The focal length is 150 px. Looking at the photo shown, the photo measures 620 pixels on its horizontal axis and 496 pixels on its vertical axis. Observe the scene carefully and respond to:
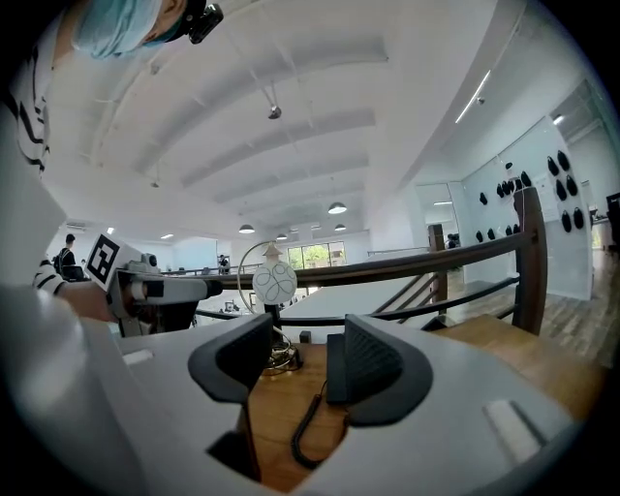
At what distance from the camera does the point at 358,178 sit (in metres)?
5.076

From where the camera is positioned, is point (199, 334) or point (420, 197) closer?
point (199, 334)

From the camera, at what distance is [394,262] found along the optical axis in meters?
0.603

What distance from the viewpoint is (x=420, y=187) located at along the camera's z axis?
3.221 metres

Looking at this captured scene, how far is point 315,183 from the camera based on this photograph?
522.0 centimetres

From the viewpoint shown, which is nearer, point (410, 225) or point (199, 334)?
point (199, 334)

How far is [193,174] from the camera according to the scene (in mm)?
3847

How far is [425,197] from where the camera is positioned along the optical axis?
317.9 centimetres

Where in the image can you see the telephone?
(337, 366)

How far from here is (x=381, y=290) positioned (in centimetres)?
196.8

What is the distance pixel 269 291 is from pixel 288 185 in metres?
5.329

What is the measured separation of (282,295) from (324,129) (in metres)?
4.158

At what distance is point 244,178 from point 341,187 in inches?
143.59

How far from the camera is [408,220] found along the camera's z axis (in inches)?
120.67

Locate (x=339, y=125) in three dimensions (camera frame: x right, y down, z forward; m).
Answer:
(0.789, -3.009, 3.041)

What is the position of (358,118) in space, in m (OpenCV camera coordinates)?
(1.245, -3.103, 2.827)

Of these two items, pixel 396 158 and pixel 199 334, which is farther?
pixel 396 158

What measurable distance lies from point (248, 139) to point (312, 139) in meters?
1.684
